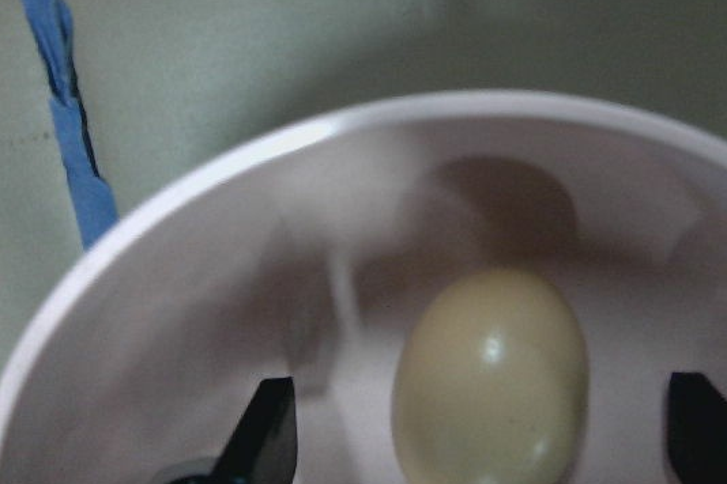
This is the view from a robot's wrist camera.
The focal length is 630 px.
Operator: What's the distance from the claw tips to the tan egg at 489,397?
Robot: About 42 millimeters.
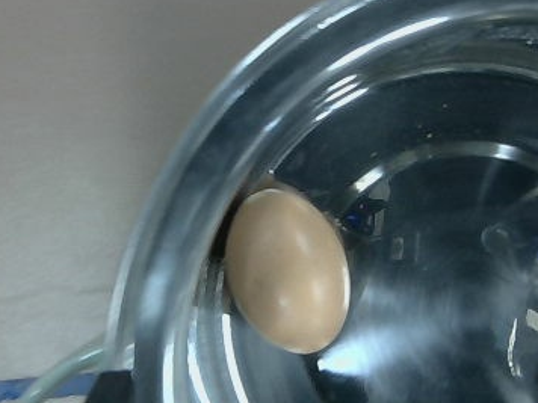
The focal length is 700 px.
Operator: What's the distance from the claw tips to the tan egg at 287,269?
Robot: About 93 millimeters.
